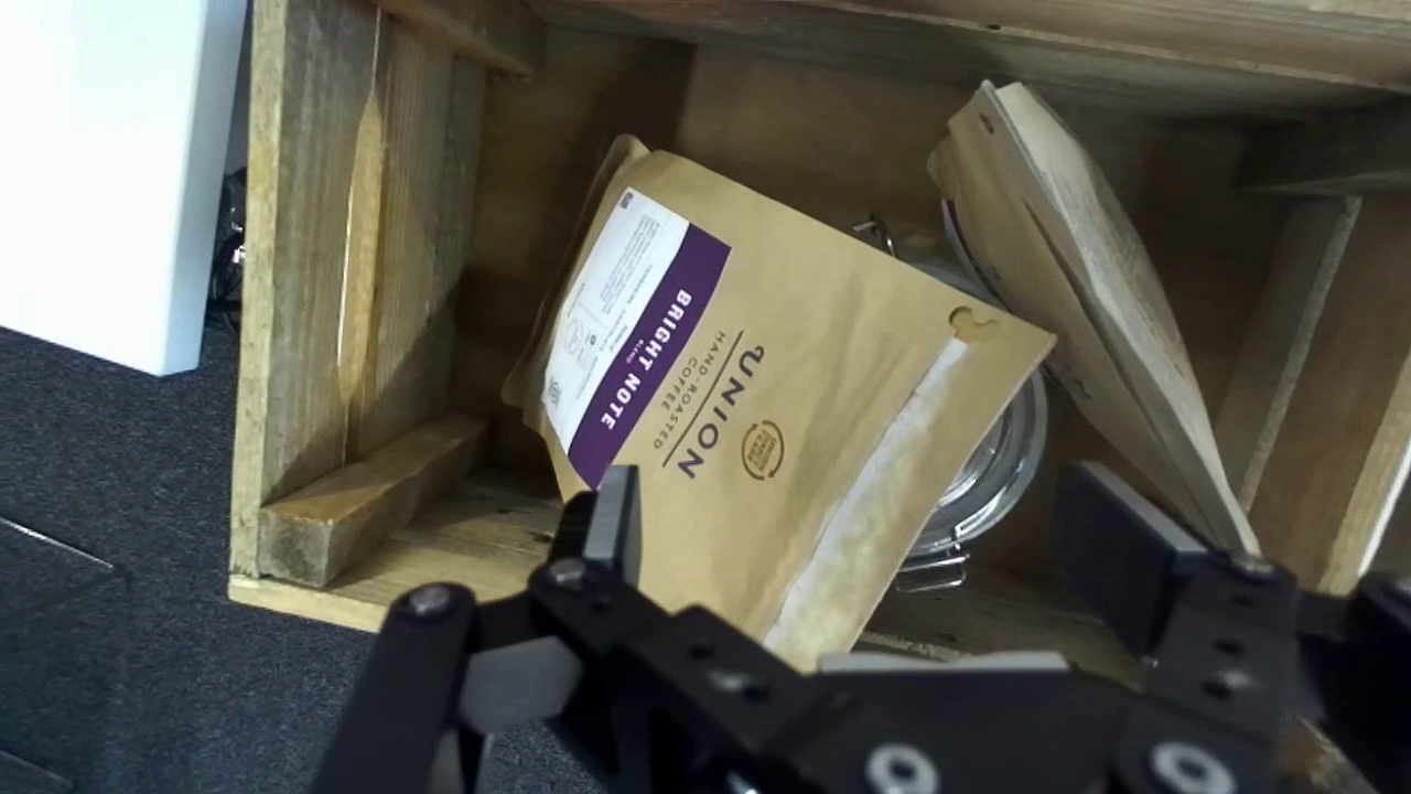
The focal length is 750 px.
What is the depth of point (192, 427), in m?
1.280
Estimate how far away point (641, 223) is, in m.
0.273
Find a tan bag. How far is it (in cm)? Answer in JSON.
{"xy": [752, 362], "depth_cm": 22.9}
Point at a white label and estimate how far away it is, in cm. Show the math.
Pixel: (644, 229)
Endpoints: (545, 408), (659, 204)
Size in the image = sqrt((659 - 545)^2 + (408 - 204)^2) = 234 px
Physical size: about 9.2 cm
Distance from the camera = focal length * physical size / size in the image = 750 * 9.2 / 234 = 29.5 cm
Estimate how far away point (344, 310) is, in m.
0.256
